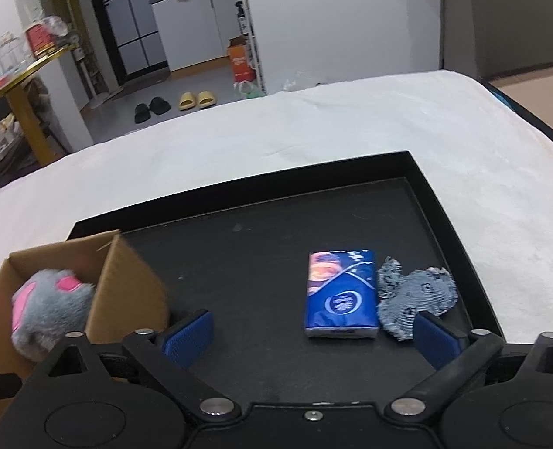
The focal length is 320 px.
Checking: how far is the black tray at pixel (x=432, y=217) from the spot at (x=415, y=90)?
(1) 0.18 m
(2) 0.34 m
Answer:
2
Which one is farther, camera-wise: the spot at (x=353, y=154) or the black tray at pixel (x=432, y=217)?
(1) the spot at (x=353, y=154)
(2) the black tray at pixel (x=432, y=217)
Answer:
1
camera to the spot at (x=435, y=49) distance pls
(1) 1.32 m
(2) 2.86 m
(3) 0.61 m
Answer:
1
The spot at (x=415, y=90) closer than 0.21 m to the lens?
(1) No
(2) Yes
Answer:
1
Checking: how far is the spot at (x=189, y=214) from the spot at (x=429, y=338)?
(1) 0.19 m
(2) 0.30 m
Answer:
2
The spot at (x=315, y=381) — depth?
(1) 0.68 m
(2) 0.37 m
(3) 1.23 m
(4) 0.20 m
Answer:
4
If I'm looking through this camera, how far away is the spot at (x=436, y=38)?
(1) 0.58 m
(2) 1.27 m
(3) 0.27 m
Answer:
2
In terms of depth, which comes first from the camera: the spot at (x=429, y=338) or the spot at (x=189, y=214)?
(1) the spot at (x=189, y=214)
(2) the spot at (x=429, y=338)
Answer:
2
